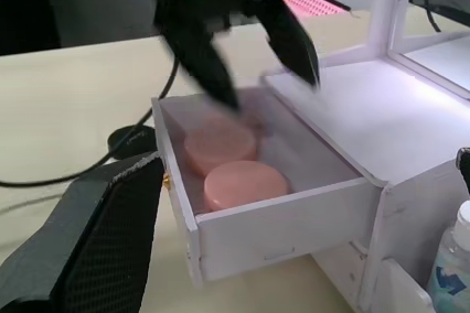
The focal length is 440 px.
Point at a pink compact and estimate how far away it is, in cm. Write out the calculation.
Position in the image: (235, 184)
Edges: (204, 191), (279, 173)
Size in the image = √((279 − 204)² + (191 − 173)²) = 77 px
Actual size ≈ 4.9 cm
Depth = focal length × actual size / size in the image = 440 × 4.9 / 77 = 28.0 cm
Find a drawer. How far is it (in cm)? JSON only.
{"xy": [329, 211], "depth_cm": 23.5}
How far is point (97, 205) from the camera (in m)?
0.069
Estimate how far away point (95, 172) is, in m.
0.081
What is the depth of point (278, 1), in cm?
28.8
